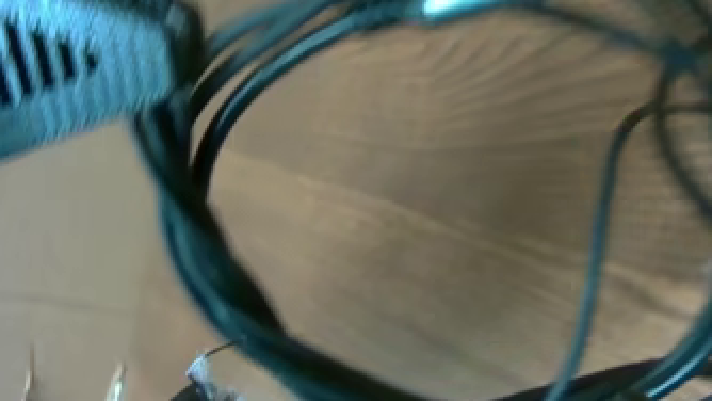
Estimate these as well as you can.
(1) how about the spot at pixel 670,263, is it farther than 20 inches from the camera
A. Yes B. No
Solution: B
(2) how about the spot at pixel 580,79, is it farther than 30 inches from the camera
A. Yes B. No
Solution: B
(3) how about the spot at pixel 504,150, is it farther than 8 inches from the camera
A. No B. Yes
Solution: B
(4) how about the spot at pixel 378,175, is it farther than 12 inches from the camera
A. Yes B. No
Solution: A
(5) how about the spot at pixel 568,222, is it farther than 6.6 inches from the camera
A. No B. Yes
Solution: B
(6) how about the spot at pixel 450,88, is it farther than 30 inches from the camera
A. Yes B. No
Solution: B
